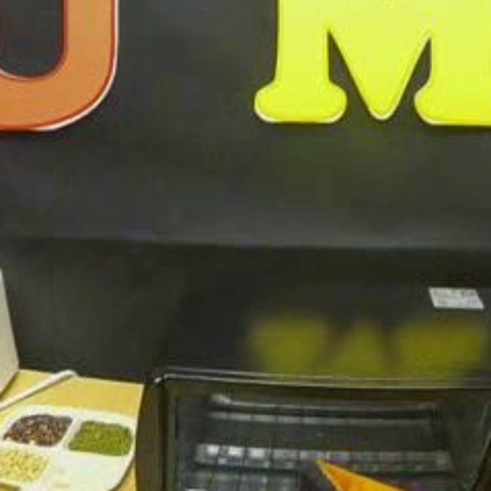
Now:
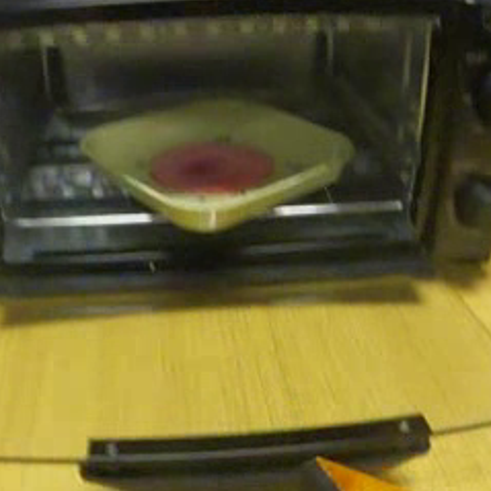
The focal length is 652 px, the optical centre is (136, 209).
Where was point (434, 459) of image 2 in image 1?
out of view
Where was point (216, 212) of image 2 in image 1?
out of view
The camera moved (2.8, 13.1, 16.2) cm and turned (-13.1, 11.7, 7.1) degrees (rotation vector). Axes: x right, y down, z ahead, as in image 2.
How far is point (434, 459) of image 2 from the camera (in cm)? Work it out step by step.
Match in image 1: out of view, so can't triangulate
Depth ≈ 25.4 cm
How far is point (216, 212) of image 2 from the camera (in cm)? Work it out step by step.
Match in image 1: out of view, so can't triangulate
Depth ≈ 34.0 cm
